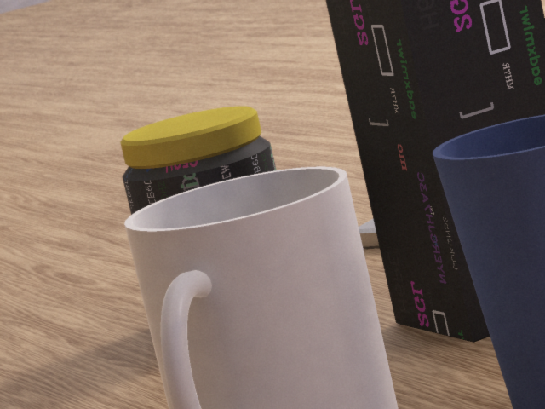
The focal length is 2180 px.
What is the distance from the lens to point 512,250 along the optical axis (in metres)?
0.843

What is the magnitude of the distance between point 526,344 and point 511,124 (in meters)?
0.097

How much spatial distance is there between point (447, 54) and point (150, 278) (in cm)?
21.8

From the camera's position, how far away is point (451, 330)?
1.026m

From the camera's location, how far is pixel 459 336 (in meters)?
1.021

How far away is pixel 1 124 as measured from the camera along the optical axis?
2.190 meters

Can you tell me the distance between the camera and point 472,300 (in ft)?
3.310

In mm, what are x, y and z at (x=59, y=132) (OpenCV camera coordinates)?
(-199, -67, 2038)

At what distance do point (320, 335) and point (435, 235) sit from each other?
0.628 feet

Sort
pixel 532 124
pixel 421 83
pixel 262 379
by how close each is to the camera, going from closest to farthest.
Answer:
pixel 262 379, pixel 532 124, pixel 421 83

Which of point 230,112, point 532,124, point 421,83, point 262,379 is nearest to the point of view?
point 262,379

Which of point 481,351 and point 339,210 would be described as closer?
point 339,210

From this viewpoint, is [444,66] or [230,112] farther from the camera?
[230,112]

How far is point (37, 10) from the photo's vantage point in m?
3.532

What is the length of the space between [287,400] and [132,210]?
322 millimetres

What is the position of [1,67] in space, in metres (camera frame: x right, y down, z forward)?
(-0.342, -0.172, 2.753)

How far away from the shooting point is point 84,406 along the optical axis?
105.3 cm

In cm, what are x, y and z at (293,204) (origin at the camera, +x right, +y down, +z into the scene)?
(0.8, 0.0, 82.6)

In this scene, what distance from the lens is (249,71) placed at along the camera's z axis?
7.115 feet

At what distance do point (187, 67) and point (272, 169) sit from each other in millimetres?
1185

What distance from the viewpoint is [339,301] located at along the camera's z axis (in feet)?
2.755

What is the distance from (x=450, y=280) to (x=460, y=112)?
0.259 ft

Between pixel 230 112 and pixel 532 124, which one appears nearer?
pixel 532 124
